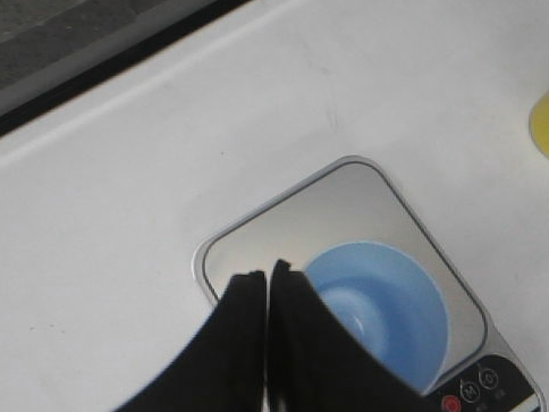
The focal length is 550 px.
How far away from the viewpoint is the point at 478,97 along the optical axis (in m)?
0.419

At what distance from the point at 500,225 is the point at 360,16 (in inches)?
7.60

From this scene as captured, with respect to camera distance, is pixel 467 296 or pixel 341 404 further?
pixel 467 296

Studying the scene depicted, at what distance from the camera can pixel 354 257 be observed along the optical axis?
29.5 cm

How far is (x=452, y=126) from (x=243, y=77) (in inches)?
6.31

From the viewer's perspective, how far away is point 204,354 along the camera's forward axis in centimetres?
8.5

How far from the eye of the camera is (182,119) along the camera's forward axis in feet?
1.351

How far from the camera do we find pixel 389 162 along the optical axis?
1.324 ft

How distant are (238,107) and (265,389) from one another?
1.051ft

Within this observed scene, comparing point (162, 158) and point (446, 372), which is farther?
point (162, 158)

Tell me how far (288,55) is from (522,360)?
0.881 feet

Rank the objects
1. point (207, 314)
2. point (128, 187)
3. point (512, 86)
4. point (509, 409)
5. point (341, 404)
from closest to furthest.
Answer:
1. point (341, 404)
2. point (509, 409)
3. point (207, 314)
4. point (128, 187)
5. point (512, 86)

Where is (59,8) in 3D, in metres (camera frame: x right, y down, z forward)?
(-0.128, -0.118, 0.326)

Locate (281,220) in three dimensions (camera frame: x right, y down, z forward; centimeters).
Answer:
(0.5, 0.9, 35.2)

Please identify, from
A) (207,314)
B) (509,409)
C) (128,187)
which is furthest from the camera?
(128,187)

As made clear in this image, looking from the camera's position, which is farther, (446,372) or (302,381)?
(446,372)

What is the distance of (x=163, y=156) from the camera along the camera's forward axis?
40.3 cm

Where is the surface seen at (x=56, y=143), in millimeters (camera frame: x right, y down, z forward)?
(-160, -46, 404)

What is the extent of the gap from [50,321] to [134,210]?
9.0cm

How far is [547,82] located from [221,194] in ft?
0.849

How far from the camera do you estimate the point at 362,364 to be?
0.081 m

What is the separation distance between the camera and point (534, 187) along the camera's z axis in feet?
1.302

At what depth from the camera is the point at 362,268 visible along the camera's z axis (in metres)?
0.307
